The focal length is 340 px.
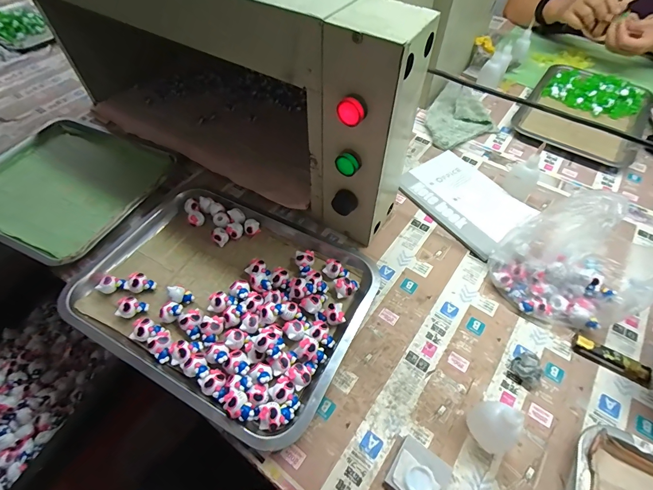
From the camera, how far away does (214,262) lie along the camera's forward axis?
479 mm

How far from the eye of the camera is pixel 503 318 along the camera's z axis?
0.434m

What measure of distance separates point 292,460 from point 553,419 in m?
0.281

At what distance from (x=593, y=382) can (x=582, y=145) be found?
1.490 feet

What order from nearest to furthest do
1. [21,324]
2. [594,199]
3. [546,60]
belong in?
[594,199] → [21,324] → [546,60]

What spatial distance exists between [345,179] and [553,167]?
0.414 m

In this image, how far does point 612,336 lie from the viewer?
1.382ft

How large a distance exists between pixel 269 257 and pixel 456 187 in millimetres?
326

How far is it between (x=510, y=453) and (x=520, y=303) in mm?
174

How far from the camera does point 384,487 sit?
1.081 ft

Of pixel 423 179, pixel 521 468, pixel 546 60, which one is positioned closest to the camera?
pixel 521 468

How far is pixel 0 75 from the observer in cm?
79.2

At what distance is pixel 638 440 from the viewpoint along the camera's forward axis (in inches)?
13.32

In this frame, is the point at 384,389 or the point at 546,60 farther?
the point at 546,60

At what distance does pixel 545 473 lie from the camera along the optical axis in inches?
13.37

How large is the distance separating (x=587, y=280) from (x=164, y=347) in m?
0.522

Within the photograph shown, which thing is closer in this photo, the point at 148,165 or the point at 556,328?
the point at 556,328

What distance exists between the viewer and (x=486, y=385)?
387mm

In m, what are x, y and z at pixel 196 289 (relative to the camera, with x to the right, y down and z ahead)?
(-0.173, 0.059, 0.456)

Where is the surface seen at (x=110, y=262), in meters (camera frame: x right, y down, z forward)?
(-0.290, 0.023, 0.459)

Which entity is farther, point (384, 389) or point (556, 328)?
point (556, 328)

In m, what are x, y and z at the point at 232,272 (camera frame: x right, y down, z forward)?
(-0.129, 0.037, 0.468)

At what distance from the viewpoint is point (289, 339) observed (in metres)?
0.402
